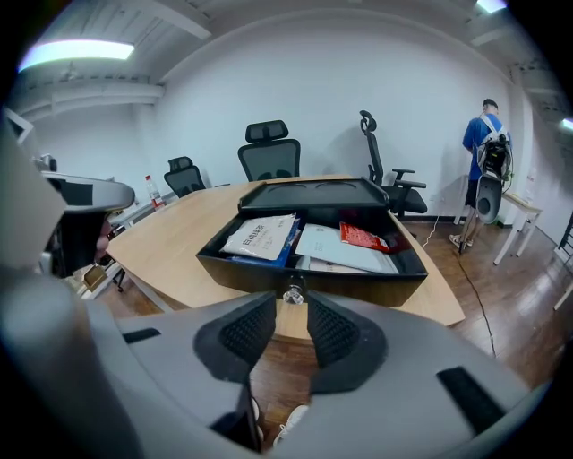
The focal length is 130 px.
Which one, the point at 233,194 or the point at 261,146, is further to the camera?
the point at 261,146

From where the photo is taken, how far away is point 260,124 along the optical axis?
0.963 m

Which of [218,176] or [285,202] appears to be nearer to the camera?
[285,202]

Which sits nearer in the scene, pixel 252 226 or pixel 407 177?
pixel 252 226

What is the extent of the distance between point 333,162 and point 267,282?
1.540m

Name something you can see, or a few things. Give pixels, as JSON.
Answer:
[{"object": "small clear knob", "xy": [293, 293]}]

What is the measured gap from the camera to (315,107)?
3.613 ft

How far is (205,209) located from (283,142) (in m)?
0.891

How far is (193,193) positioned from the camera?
942mm

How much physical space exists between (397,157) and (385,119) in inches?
16.63

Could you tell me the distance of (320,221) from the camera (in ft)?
0.710

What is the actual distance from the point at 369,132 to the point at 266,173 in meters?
0.932

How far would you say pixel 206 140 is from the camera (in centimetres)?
149.9

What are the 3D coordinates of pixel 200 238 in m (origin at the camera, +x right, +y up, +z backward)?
(-0.210, -0.029, -0.295)

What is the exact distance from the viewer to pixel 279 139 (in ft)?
3.436

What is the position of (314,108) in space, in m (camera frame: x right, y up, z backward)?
(0.282, 1.222, -1.109)

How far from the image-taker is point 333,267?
138 mm

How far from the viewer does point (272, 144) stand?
3.388 feet
